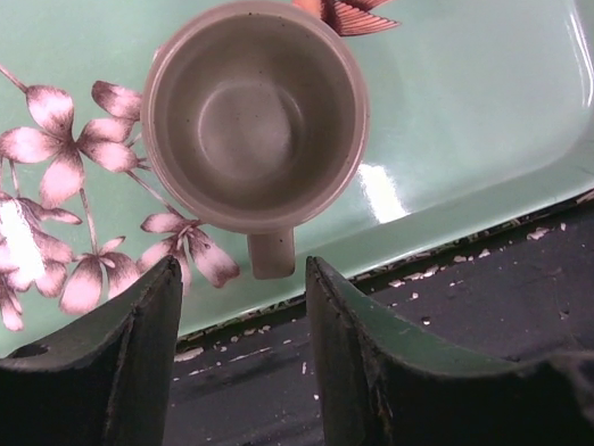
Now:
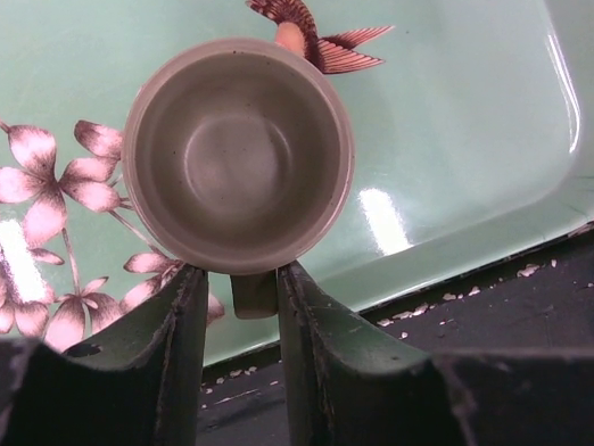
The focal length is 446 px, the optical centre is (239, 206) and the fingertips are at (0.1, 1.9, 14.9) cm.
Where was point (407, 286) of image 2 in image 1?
[417, 247]
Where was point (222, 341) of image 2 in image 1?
[237, 300]
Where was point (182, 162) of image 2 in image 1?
[196, 128]
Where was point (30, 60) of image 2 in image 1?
[47, 20]
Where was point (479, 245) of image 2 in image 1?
[489, 207]
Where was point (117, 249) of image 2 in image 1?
[134, 209]
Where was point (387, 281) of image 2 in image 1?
[398, 242]
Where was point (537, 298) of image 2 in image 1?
[546, 261]
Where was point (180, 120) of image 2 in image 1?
[194, 85]
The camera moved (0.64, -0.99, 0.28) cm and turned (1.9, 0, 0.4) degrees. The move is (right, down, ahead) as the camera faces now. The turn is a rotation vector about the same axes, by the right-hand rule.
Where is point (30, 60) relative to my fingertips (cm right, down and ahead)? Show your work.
In image 1: (47, 20)
Lens distortion: small
Corrected for the turn = (47, 20) rotated by (-1.9, 0, -0.4) degrees = (48, 38)
Parallax in y = 38 - 60 = -22 px
Pixels from centre = 38 - 206 = -168 px
Depth = (focal length * move down - pixels from centre * move ahead) / parallax = (446 * (-0.99) - (-168) * 0.28) / (-22) = (-441.54 - (-47.04)) / (-22) = -394.5 / (-22) = 17.9 cm
Right of the camera = (x - centre x) * depth / focal length = (30 - 239) * 17.9 / 446 = -8.4 cm
Down from the camera = (y - centre y) * depth / focal length = (60 - 206) * 17.9 / 446 = -5.9 cm
From the fingertips = (right, down, depth) - fingertips = (-8.4, -5.9, 17.9) - (0.1, 1.9, 14.9) = (-8.5, -7.8, 3.0) cm
Would closing now pinch that exact spot? no
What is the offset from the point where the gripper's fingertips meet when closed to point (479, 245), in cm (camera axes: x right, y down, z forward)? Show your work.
In image 1: (489, 207)
Lens distortion: small
Corrected for the turn = (489, 207) rotated by (-1.9, 0, -0.4) degrees = (489, 220)
Parallax in y = 220 - 245 = -25 px
Pixels from centre = 220 - 206 = 14 px
Depth = (focal length * move down - pixels from centre * move ahead) / parallax = (446 * (-0.99) - 14 * 0.28) / (-25) = (-441.54 - 3.92) / (-25) = -445.46 / (-25) = 17.8 cm
Right of the camera = (x - centre x) * depth / focal length = (479 - 239) * 17.8 / 446 = 9.6 cm
Down from the camera = (y - centre y) * depth / focal length = (245 - 206) * 17.8 / 446 = 1.6 cm
From the fingertips = (right, down, depth) - fingertips = (9.6, 1.6, 17.8) - (0.1, 1.9, 14.9) = (9.5, -0.3, 2.9) cm
Would closing now pinch that exact spot? no
